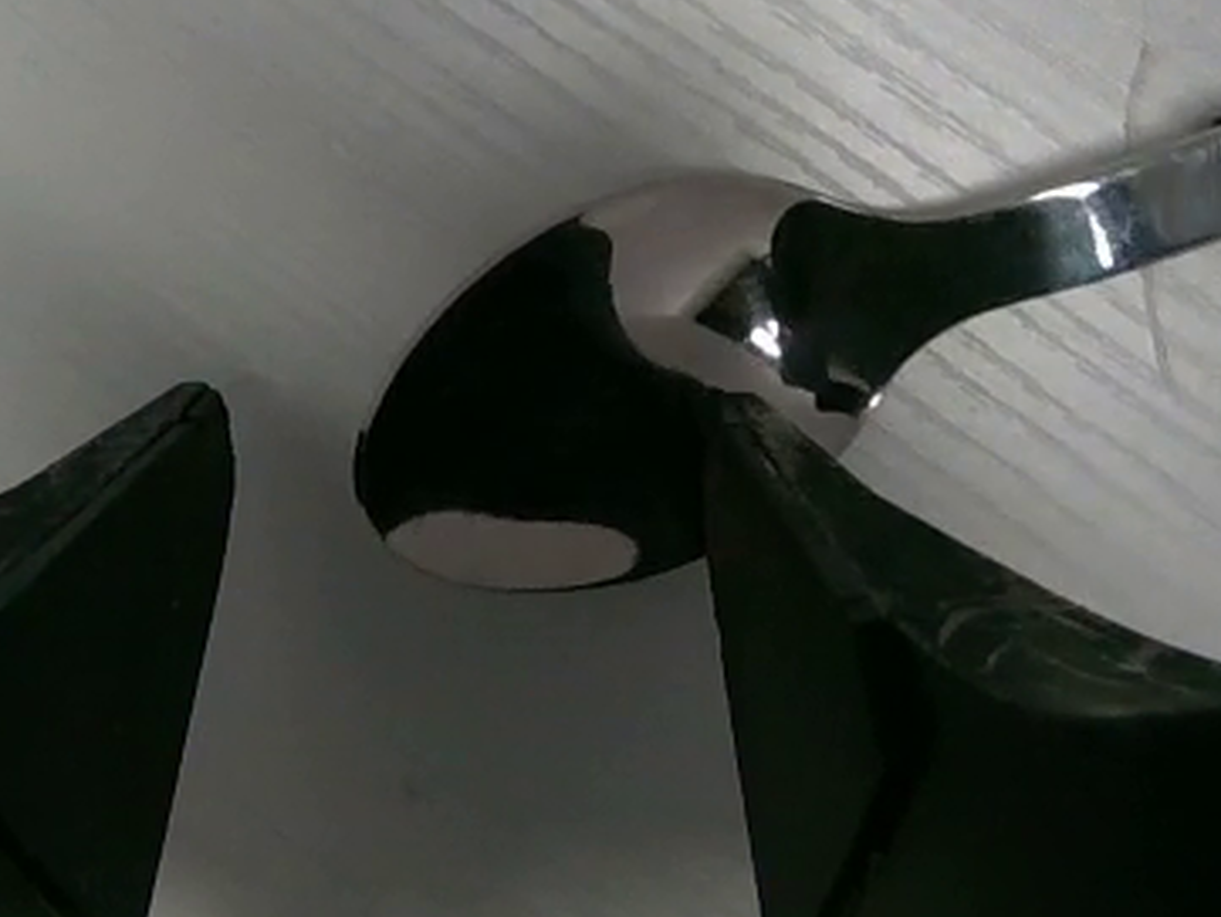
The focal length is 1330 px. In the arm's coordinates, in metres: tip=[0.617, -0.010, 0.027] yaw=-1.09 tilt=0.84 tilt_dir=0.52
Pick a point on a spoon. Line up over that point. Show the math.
Spoon: at (583, 373)
Going straight down, the gripper lands at: (464, 414)
Error right in the picture ~ 0.014 m
Error up in the picture ~ 0.005 m
Picture right, in the arm's axes = (cos(yaw), sin(yaw)) = (cos(-1.09), sin(-1.09)) = (0.462, -0.887)
Picture up, in the arm's axes = (-sin(yaw), cos(yaw)) = (0.887, 0.462)
Move = error right * picture right + error up * picture up = 0.014 * (0.462, -0.887) + 0.005 * (0.887, 0.462) = (0.011, -0.010) m
Goal = tip + move = (0.617, -0.010) + (0.011, -0.010) = (0.628, -0.020) m
Distance to move = sqrt(0.011**2 + (-0.010)**2) = 0.015 m
Already lined up (within 0.02 m)? 0.015 < 0.02, so yes
